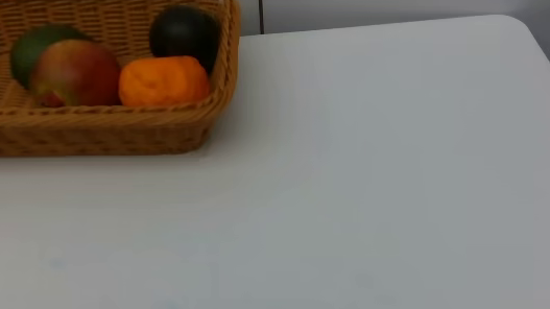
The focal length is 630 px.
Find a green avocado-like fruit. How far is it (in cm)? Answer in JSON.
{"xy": [34, 41], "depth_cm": 55.2}
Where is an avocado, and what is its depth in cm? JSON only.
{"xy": [184, 30], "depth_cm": 56.0}
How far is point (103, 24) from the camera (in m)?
0.635
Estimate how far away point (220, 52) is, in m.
0.558
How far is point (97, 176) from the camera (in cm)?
53.8
